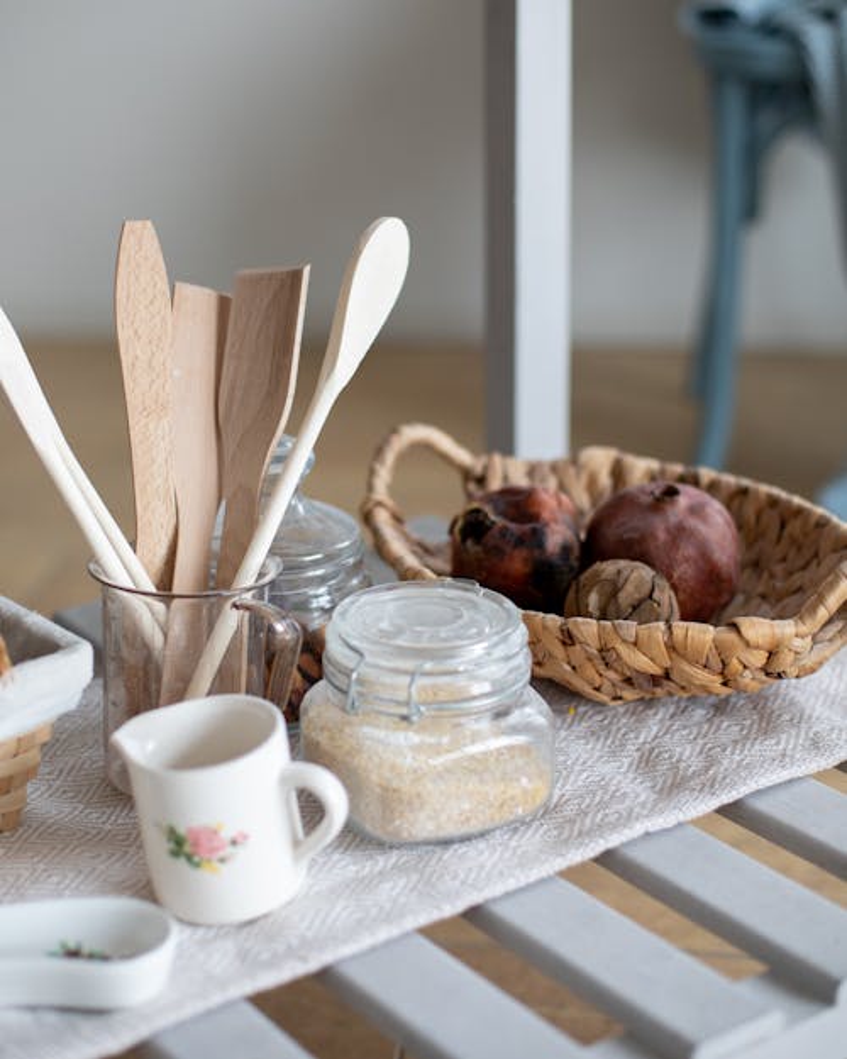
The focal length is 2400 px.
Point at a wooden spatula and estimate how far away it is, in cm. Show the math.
Pixel: (146, 390)
Opposite edges: (139, 221), (160, 587)
Apparent size = sqrt((160 - 139)^2 + (587 - 221)^2) = 367 px
Real size ≈ 17.0 cm
Distance from the camera = focal length * real size / apparent size = 2400 * 17.0 / 367 = 111.2 cm
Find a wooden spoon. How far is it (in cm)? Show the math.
Pixel: (336, 373)
Opposite edges: (193, 695), (397, 217)
Apparent size = sqrt((397 - 193)^2 + (695 - 217)^2) = 520 px
Real size ≈ 24.0 cm
Distance from the camera = focal length * real size / apparent size = 2400 * 24.0 / 520 = 110.8 cm
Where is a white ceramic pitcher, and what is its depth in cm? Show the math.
Pixel: (224, 807)
Opposite edges: (182, 702), (265, 912)
Apparent size = sqrt((265 - 182)^2 + (912 - 702)^2) = 226 px
Real size ≈ 9.5 cm
Distance from the camera = focal length * real size / apparent size = 2400 * 9.5 / 226 = 100.9 cm
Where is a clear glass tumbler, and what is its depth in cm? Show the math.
Pixel: (180, 643)
Opposite edges: (104, 671), (297, 622)
Apparent size = sqrt((297 - 104)^2 + (671 - 622)^2) = 199 px
Real size ≈ 9.1 cm
Distance from the camera = focal length * real size / apparent size = 2400 * 9.1 / 199 = 109.7 cm
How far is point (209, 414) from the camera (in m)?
1.143
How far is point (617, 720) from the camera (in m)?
1.221
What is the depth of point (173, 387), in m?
1.131
